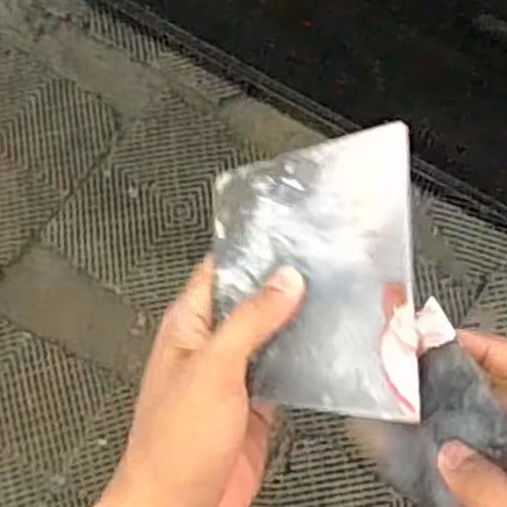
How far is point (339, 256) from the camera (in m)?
0.402
